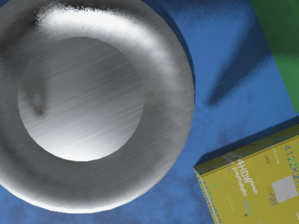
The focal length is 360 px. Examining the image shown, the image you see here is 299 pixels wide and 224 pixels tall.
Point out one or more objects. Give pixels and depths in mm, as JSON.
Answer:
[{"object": "book", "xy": [297, 195], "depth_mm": 240}, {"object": "plate", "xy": [76, 96], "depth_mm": 240}]

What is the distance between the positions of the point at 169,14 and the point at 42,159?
130mm

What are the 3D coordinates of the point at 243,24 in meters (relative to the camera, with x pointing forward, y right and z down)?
(0.252, 0.065, -0.061)

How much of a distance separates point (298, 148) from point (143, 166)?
0.338 feet

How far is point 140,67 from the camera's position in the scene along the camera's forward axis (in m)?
0.241

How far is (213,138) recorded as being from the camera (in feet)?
0.840

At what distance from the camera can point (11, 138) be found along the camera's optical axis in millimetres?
233

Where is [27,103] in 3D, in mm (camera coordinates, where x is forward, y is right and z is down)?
(238, -80, -6)

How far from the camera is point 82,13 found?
0.230m

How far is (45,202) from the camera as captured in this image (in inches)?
9.19

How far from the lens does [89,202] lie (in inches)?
9.33

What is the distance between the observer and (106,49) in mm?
240

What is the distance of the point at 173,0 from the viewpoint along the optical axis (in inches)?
9.67
